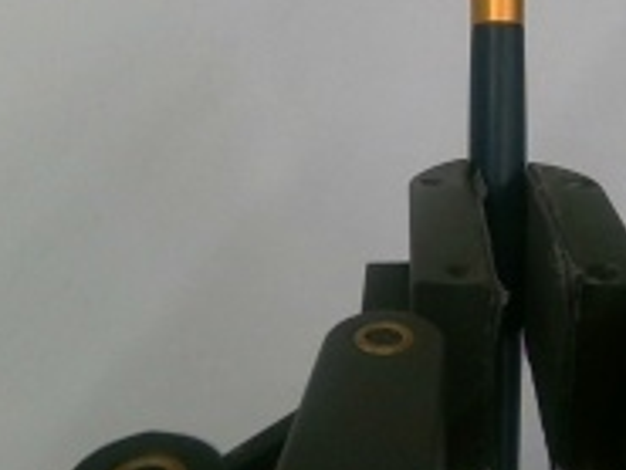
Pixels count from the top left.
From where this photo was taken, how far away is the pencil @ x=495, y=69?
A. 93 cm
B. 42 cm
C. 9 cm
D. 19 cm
C
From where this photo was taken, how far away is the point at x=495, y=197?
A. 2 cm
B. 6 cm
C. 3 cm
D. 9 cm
D
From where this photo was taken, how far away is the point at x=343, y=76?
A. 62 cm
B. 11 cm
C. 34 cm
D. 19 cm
D
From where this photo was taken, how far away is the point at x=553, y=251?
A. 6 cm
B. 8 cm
B
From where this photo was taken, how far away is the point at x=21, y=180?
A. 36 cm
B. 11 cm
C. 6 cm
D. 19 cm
D
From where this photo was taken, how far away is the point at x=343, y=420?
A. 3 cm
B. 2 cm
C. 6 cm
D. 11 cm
C
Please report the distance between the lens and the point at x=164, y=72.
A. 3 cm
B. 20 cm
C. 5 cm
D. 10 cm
B
